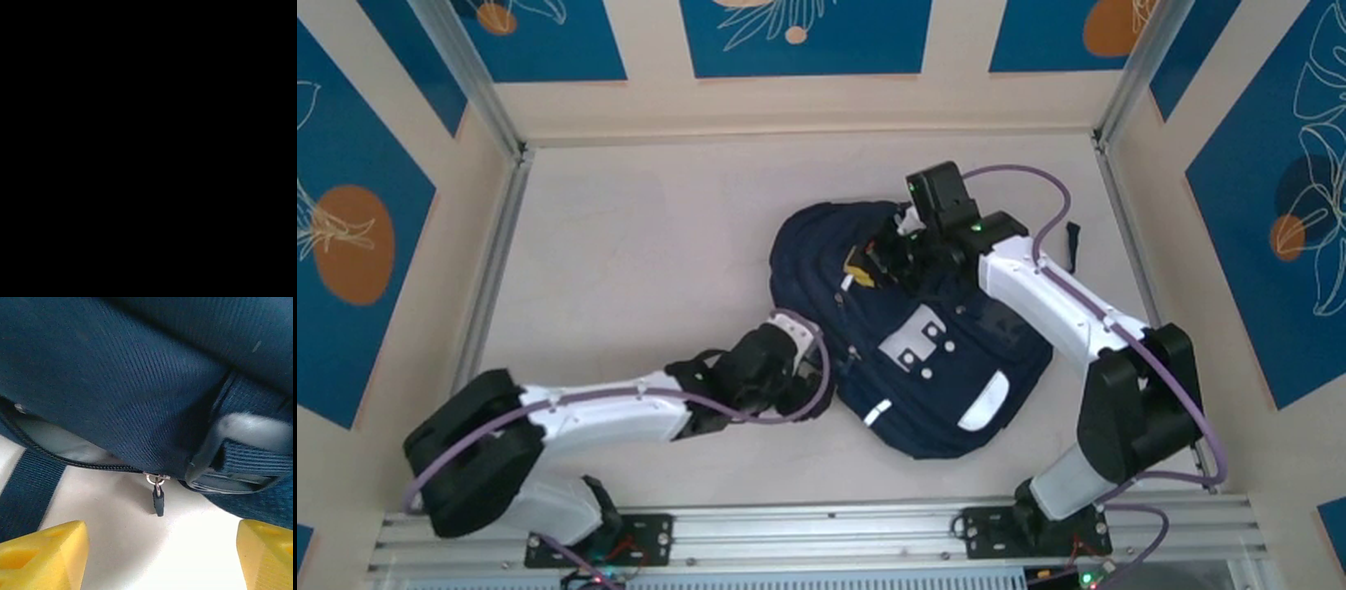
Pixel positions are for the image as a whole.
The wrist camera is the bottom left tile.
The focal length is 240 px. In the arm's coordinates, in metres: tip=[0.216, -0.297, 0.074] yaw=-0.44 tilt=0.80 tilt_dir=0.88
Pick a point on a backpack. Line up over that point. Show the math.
Backpack: pixel (115, 370)
Going straight down, the gripper lands at: (141, 526)
Gap right in the image ≈ -0.023 m
Gap up in the image ≈ 0.042 m
Image right, in the arm's axes = (cos(yaw), sin(yaw)) = (cos(-0.44), sin(-0.44)) = (0.905, -0.426)
Image up, in the arm's axes = (-sin(yaw), cos(yaw)) = (0.426, 0.905)
Move = gap right * image right + gap up * image up = -0.023 * (0.905, -0.426) + 0.042 * (0.426, 0.905) = (-0.003, 0.048) m
New position = tip + move = (0.216, -0.297) + (-0.003, 0.048) = (0.213, -0.249) m
Length of the move = sqrt((-0.003)^2 + 0.048^2) = 0.048 m
Already lined up (within 0.02 m)? 0.048 >= 0.02, so no
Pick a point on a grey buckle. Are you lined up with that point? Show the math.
Grey buckle: pixel (256, 428)
Going straight down, the gripper lands at: (141, 526)
Gap right in the image ≈ 0.018 m
Gap up in the image ≈ 0.030 m
Image right, in the arm's axes = (cos(yaw), sin(yaw)) = (cos(-0.44), sin(-0.44)) = (0.905, -0.426)
Image up, in the arm's axes = (-sin(yaw), cos(yaw)) = (0.426, 0.905)
Move = gap right * image right + gap up * image up = 0.018 * (0.905, -0.426) + 0.030 * (0.426, 0.905) = (0.029, 0.019) m
New position = tip + move = (0.216, -0.297) + (0.029, 0.019) = (0.245, -0.278) m
Length of the move = sqrt(0.029^2 + 0.019^2) = 0.035 m
Lined up (within 0.02 m)? 0.035 >= 0.02, so no
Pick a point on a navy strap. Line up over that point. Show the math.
Navy strap: pixel (21, 492)
Going straight down, the gripper lands at: (141, 526)
Gap right in the image ≈ -0.067 m
Gap up in the image ≈ 0.018 m
Image right, in the arm's axes = (cos(yaw), sin(yaw)) = (cos(-0.44), sin(-0.44)) = (0.905, -0.426)
Image up, in the arm's axes = (-sin(yaw), cos(yaw)) = (0.426, 0.905)
Move = gap right * image right + gap up * image up = -0.067 * (0.905, -0.426) + 0.018 * (0.426, 0.905) = (-0.053, 0.045) m
New position = tip + move = (0.216, -0.297) + (-0.053, 0.045) = (0.163, -0.252) m
Length of the move = sqrt((-0.053)^2 + 0.045^2) = 0.070 m
Already lined up (within 0.02 m)? 0.070 >= 0.02, so no
